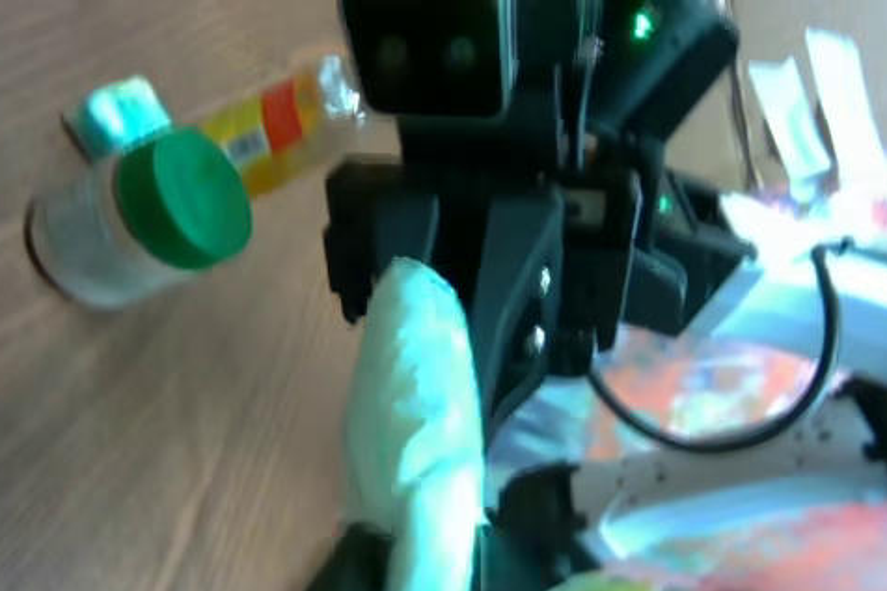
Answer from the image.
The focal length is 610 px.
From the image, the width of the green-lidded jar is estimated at 62 mm.
